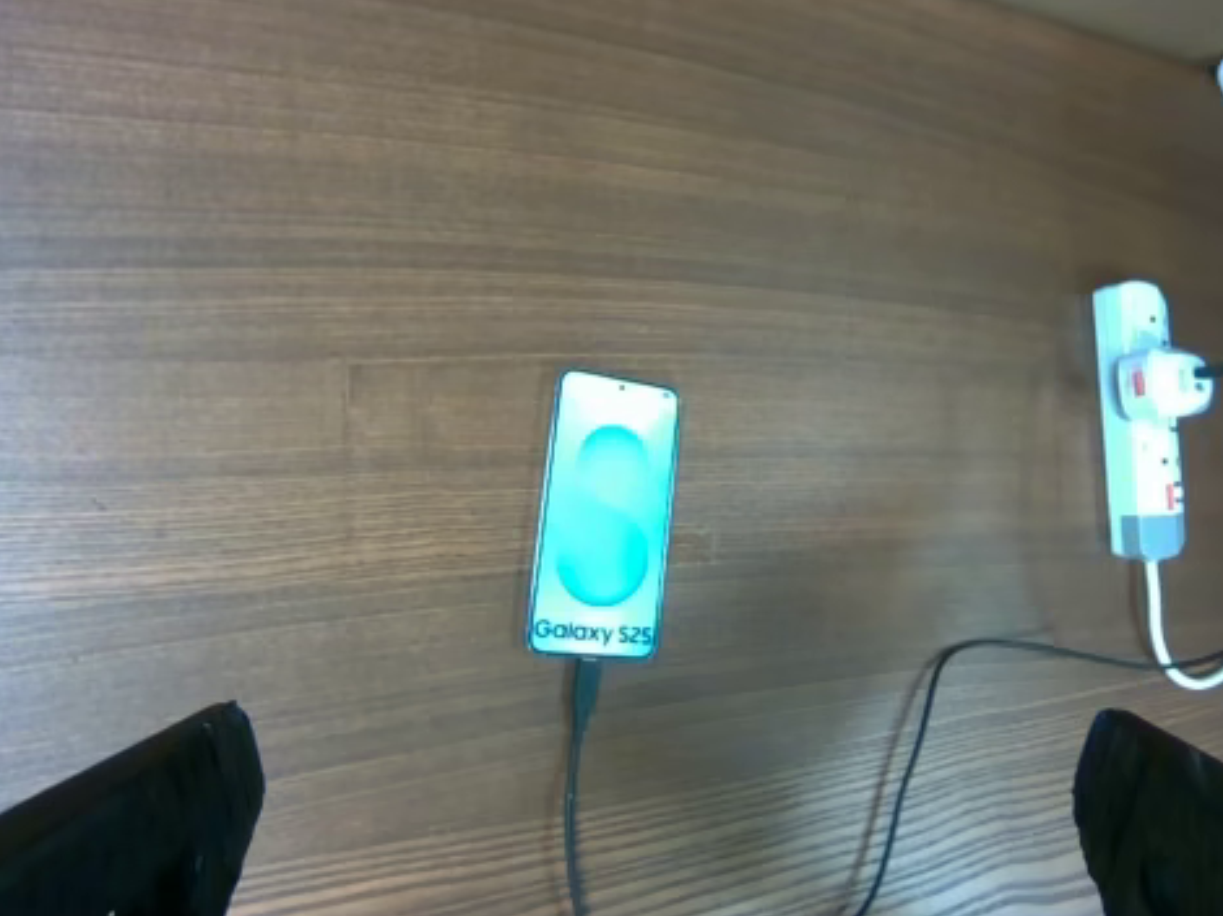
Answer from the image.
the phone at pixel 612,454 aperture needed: 69 mm
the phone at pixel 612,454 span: 143 mm
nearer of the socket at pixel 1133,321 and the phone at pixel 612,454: The phone
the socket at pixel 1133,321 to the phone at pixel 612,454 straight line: 420 mm
